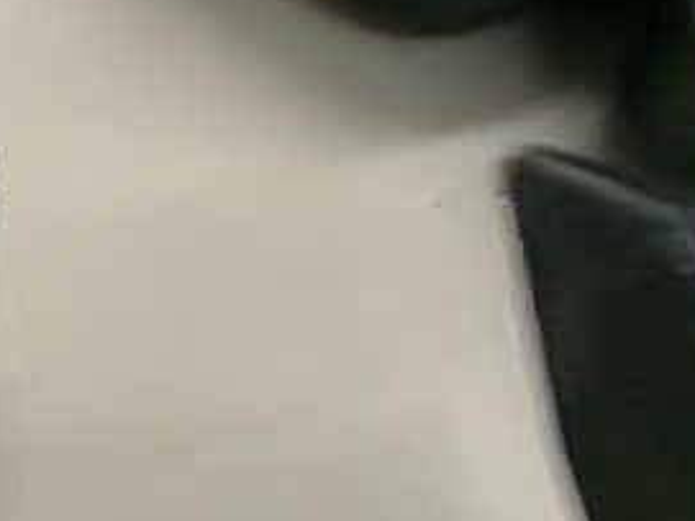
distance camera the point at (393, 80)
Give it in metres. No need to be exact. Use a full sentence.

Measured from the camera, the point at (393, 80) is 0.16 m away.

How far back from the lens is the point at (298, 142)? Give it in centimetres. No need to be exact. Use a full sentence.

From the lens, the point at (298, 142) is about 15 cm away.

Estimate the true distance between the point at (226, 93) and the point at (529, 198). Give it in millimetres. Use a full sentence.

From the point at (226, 93) to the point at (529, 198) it is 62 mm.

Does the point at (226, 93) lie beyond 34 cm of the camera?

no

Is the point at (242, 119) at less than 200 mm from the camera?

yes

